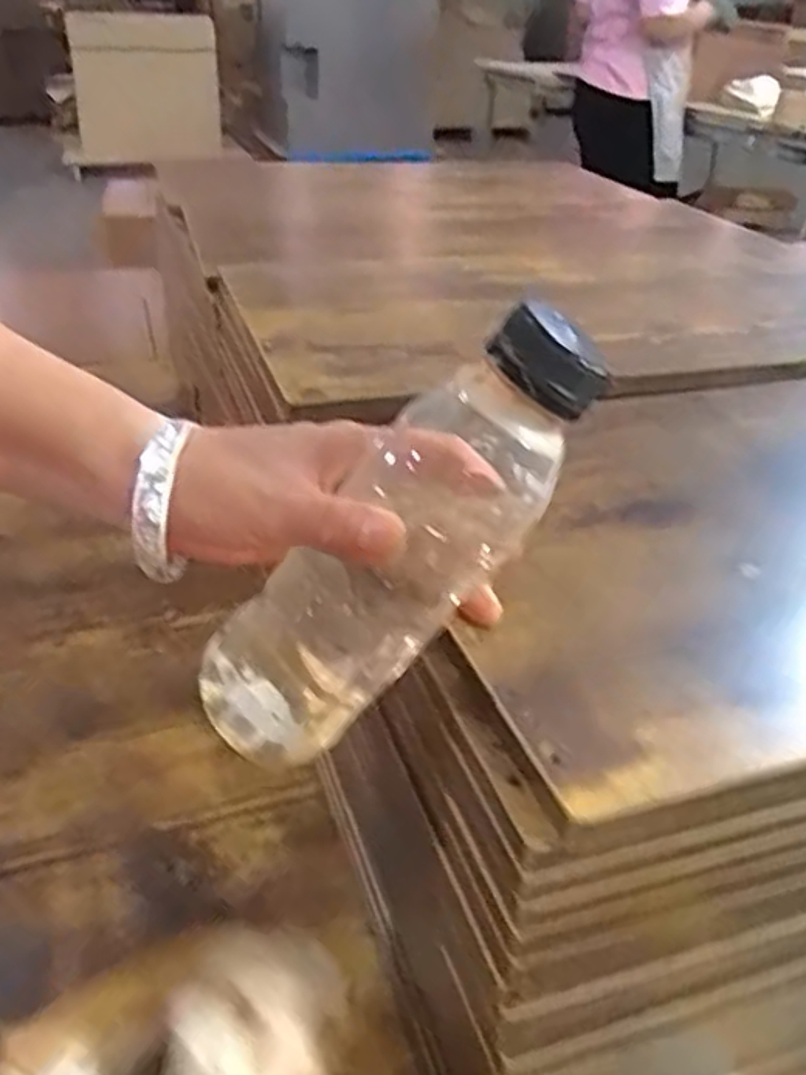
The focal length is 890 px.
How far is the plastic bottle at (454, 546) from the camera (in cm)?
31.8
